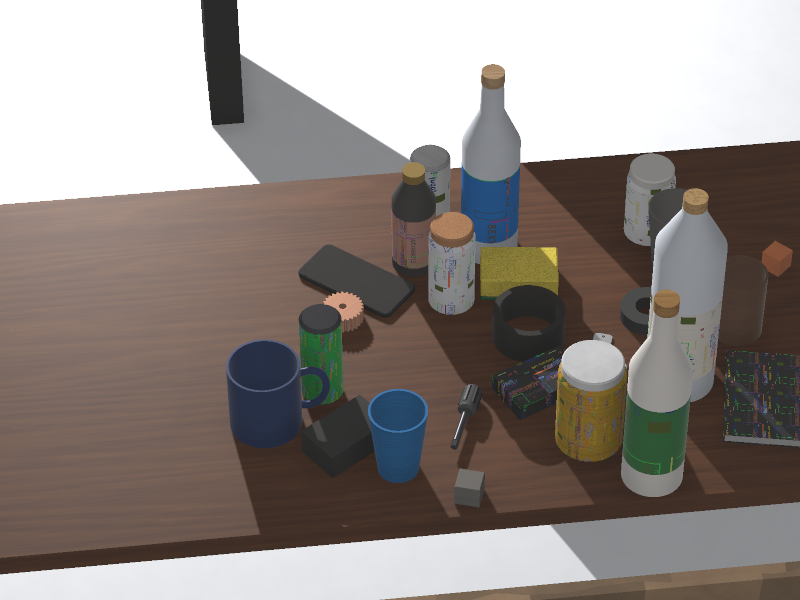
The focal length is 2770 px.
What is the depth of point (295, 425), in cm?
344.9
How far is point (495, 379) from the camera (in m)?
3.499
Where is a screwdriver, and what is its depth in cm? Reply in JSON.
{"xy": [466, 410], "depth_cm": 346.9}
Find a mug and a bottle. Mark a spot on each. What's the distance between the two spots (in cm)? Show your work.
Mug: pixel (268, 393), depth: about 338.0 cm
Bottle: pixel (491, 167), depth: about 356.2 cm
Difference in the image plane: about 39.8 cm
Depth difference = 356.2 - 338.0 = 18.2 cm
Straight-line distance = sqrt(difference in the image plane^2 + depth difference^2) = sqrt(39.8^2 + 18.2^2) = 43.8 cm
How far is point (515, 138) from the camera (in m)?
3.563
